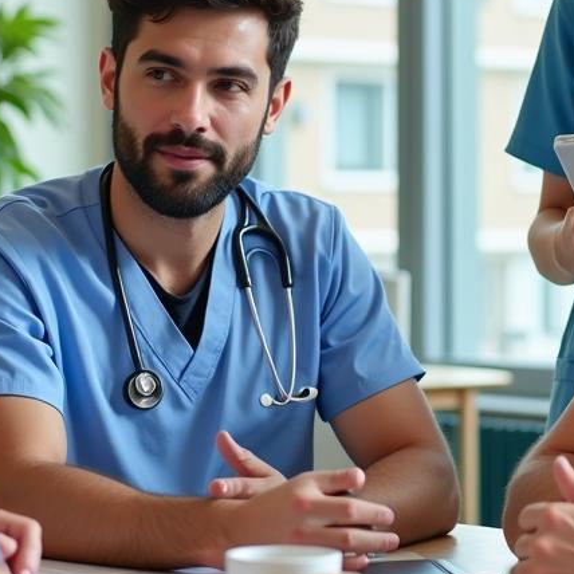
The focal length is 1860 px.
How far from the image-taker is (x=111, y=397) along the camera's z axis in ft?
6.65

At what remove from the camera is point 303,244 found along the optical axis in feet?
7.16

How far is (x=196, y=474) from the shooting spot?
205cm

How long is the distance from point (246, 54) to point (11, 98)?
9.44ft

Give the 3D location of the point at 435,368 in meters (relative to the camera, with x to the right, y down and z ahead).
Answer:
(0.34, 0.18, 4.22)

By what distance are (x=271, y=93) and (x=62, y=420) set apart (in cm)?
51

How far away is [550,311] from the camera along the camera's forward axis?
4623 millimetres

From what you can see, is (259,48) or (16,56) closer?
(259,48)

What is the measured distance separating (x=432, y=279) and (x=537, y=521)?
10.3 feet

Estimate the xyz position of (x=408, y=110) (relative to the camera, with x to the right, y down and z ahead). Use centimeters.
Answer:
(30, -44, 464)

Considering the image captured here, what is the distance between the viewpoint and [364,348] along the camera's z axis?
2.15m

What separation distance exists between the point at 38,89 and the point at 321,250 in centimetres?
296

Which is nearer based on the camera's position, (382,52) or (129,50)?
(129,50)

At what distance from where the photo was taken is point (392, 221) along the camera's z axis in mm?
4797

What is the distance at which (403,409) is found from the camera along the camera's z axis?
2.13 metres

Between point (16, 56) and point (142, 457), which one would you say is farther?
point (16, 56)

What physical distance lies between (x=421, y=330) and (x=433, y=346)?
5 centimetres

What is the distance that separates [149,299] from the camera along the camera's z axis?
81.5 inches

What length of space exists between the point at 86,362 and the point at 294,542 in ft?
1.39

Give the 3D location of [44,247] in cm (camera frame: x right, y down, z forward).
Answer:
(-27, -4, 206)

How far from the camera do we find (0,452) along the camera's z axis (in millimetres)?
1902
